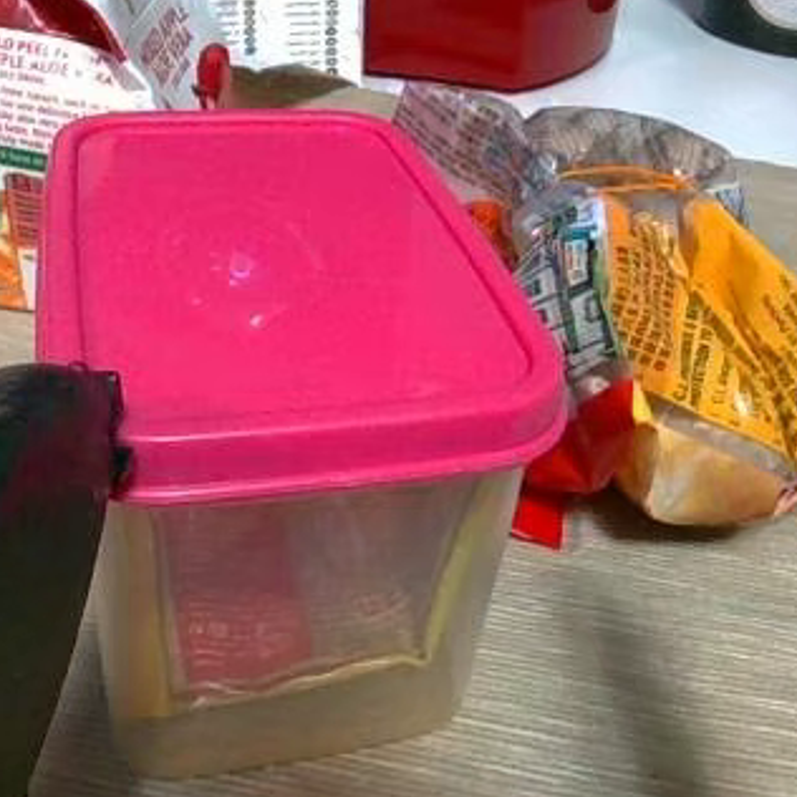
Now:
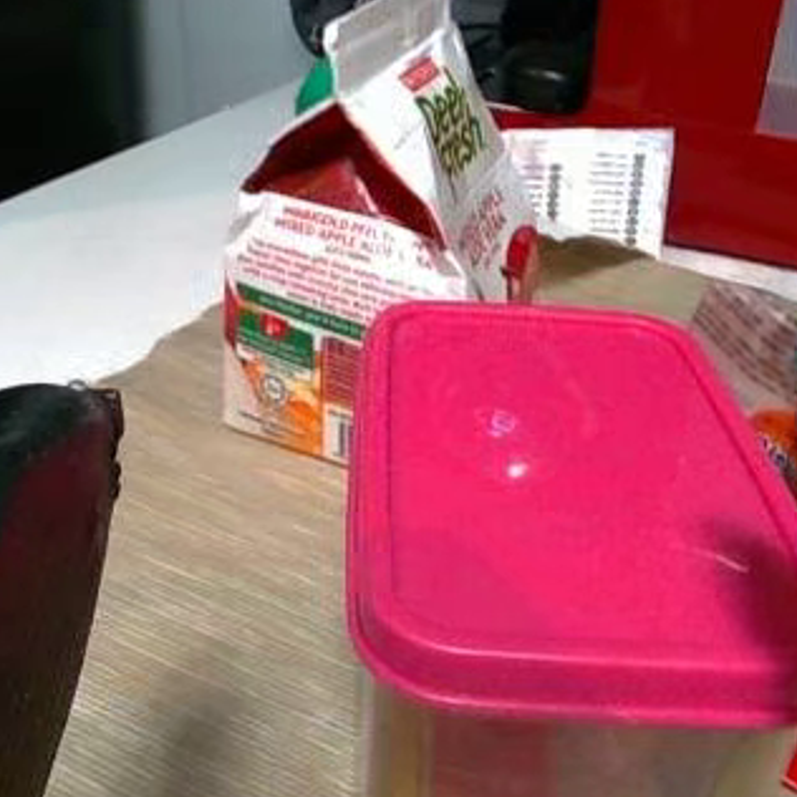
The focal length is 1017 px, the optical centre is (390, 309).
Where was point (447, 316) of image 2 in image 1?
[135, 126]
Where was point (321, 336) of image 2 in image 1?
[2, 173]
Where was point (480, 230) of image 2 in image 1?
[164, 47]
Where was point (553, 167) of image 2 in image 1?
[247, 2]
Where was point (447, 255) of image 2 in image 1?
[128, 67]
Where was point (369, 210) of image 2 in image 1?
[35, 25]
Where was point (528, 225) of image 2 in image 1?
[218, 44]
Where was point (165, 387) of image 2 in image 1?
out of view
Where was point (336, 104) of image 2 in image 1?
out of view
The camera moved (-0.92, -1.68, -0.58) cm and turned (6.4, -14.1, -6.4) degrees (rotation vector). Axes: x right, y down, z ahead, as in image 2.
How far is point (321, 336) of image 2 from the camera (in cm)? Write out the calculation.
Match in image 1: (2, 173)
Lens distortion: small
Corrected for the turn = (2, 173) rotated by (-6.4, 14.1, 6.4) degrees = (281, 266)
Shift in y = 266 - 336 = -70 px
Pixels from centre = 266 - 309 = -43 px
Depth = (focal length * move down - pixels from centre * move ahead) / shift = (1017 * (-1.68) - (-43) * (-0.58)) / (-70) = (-1708.56 - 24.94) / (-70) = -1733.5 / (-70) = 24.8 cm
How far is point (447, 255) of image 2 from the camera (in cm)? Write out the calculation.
Match in image 1: (128, 67)
Lens distortion: small
Corrected for the turn = (128, 67) rotated by (-6.4, 14.1, 6.4) degrees = (407, 177)
Shift in y = 177 - 255 = -78 px
Pixels from centre = 177 - 309 = -132 px
Depth = (focal length * move down - pixels from centre * move ahead) / shift = (1017 * (-1.68) - (-132) * (-0.58)) / (-78) = (-1708.56 - 76.56) / (-78) = -1785.12 / (-78) = 22.9 cm
